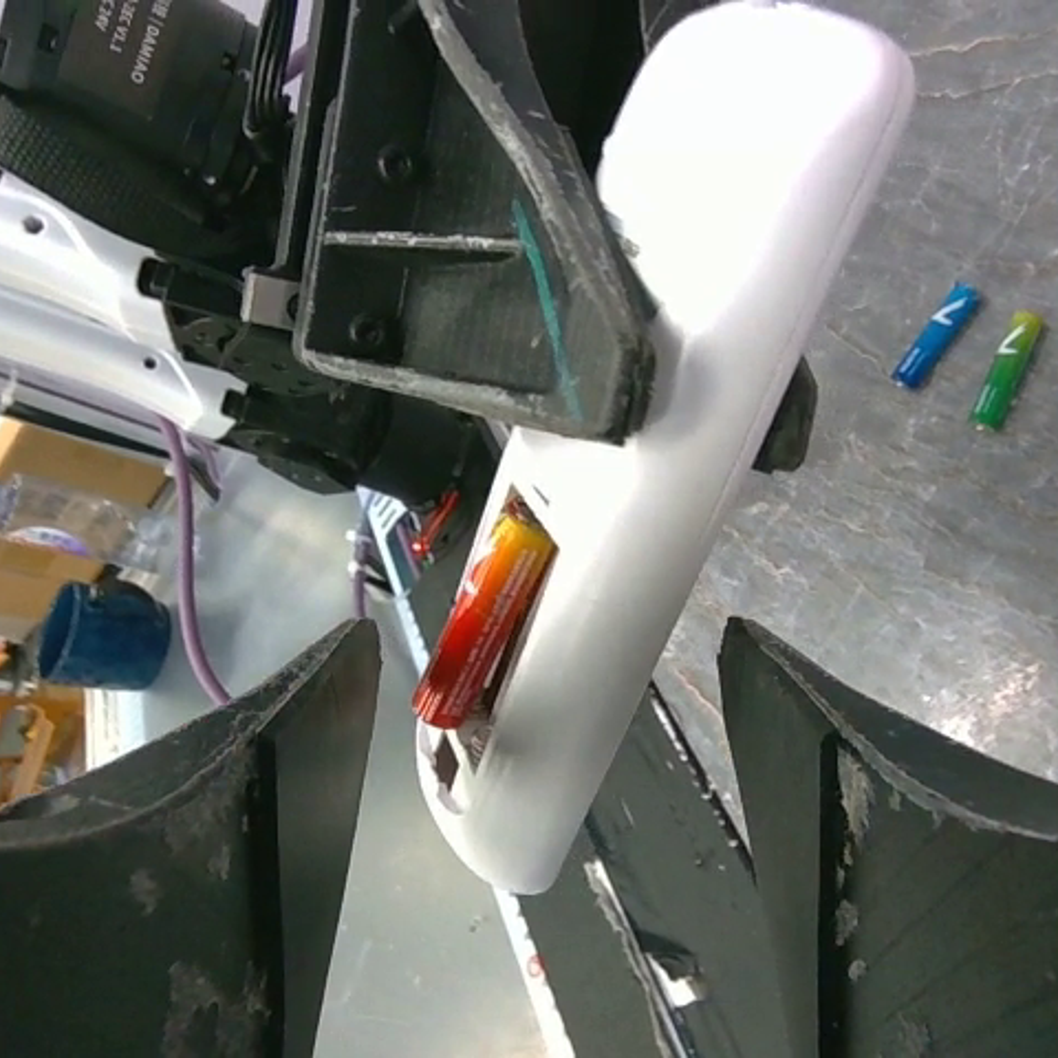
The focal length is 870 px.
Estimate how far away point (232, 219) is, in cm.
24.2
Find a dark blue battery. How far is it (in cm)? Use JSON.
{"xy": [911, 373], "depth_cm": 32.7}
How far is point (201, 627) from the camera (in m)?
0.741
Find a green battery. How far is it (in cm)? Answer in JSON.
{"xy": [1015, 351], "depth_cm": 30.0}
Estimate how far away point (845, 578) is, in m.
0.332
